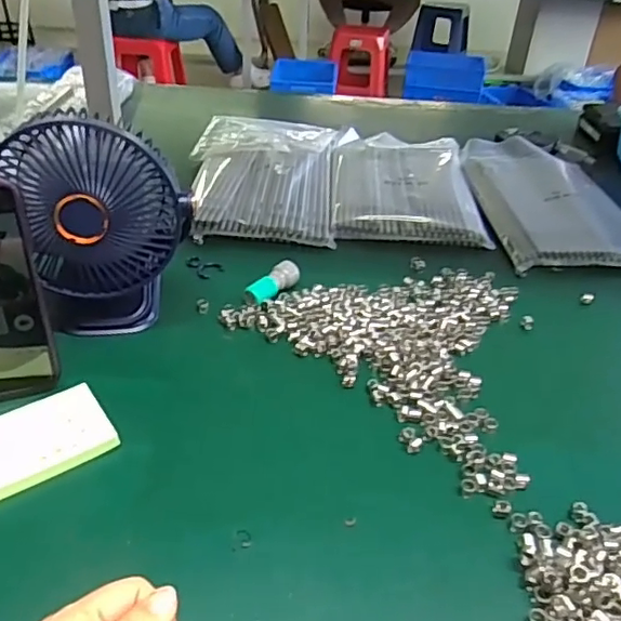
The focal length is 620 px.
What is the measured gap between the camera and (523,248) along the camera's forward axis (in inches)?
27.58

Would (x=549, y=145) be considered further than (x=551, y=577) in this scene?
Yes

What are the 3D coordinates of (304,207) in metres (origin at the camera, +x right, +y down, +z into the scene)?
(-0.007, -0.125, 0.747)

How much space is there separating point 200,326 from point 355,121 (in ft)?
2.19

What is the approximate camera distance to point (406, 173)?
841 millimetres

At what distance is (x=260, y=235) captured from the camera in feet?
2.30

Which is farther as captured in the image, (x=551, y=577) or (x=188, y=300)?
(x=188, y=300)

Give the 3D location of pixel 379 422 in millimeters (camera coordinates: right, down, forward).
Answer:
(53, 87, 482)

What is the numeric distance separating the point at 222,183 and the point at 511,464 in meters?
0.51

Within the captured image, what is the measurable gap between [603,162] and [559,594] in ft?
2.83

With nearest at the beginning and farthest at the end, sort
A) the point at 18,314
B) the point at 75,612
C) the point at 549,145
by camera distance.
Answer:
the point at 75,612 < the point at 18,314 < the point at 549,145

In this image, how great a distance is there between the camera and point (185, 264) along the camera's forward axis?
65.7cm

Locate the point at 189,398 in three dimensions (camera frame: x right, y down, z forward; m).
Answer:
(-0.097, 0.071, 0.496)

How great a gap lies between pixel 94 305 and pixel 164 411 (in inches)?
5.33

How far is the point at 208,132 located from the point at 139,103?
0.873ft

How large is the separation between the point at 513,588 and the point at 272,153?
653 millimetres

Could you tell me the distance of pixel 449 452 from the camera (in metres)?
0.45

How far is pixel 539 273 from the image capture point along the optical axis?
688 millimetres

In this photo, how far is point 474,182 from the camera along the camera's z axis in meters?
0.85

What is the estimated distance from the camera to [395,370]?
516 mm

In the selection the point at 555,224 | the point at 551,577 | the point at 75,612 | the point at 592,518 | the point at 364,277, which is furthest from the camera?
the point at 555,224

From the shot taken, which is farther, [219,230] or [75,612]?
[219,230]

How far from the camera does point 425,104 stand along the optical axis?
1163mm
